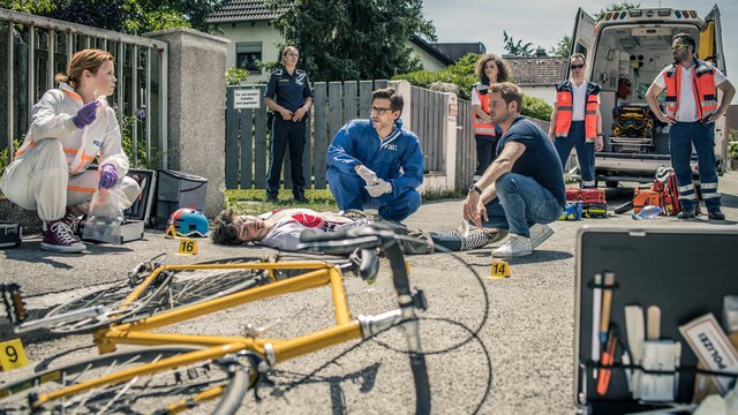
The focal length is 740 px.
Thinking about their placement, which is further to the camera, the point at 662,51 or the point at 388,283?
the point at 662,51

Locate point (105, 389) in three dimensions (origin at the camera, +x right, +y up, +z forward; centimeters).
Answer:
(-81, -56, 228)

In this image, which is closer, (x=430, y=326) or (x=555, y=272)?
(x=430, y=326)

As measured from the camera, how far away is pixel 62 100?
575 cm

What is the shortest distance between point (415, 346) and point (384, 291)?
2350mm

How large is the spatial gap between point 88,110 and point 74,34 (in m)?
2.08

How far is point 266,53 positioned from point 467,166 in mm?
28242

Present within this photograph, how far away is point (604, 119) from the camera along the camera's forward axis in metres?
14.7

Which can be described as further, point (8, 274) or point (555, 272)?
point (555, 272)

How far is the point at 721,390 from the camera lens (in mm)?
2268

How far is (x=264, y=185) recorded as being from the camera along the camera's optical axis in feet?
40.5

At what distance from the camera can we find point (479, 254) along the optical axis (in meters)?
6.47

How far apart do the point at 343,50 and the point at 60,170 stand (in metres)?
25.3

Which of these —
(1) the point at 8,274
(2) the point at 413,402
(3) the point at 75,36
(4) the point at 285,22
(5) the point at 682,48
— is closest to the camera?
(2) the point at 413,402

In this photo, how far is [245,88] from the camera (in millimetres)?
12328

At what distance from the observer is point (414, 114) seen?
1238 centimetres

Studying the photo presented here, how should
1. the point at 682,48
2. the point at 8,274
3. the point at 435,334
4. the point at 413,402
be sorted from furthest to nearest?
1. the point at 682,48
2. the point at 8,274
3. the point at 435,334
4. the point at 413,402

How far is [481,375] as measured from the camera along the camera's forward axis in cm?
316

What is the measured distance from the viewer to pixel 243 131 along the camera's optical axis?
40.5ft

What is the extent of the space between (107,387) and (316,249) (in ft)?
2.59

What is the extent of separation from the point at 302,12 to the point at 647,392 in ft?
93.1

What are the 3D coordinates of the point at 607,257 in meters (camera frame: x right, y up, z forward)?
(0.77, -0.16, 2.38)

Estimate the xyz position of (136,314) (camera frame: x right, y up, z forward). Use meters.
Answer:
(-0.96, -0.44, 3.06)
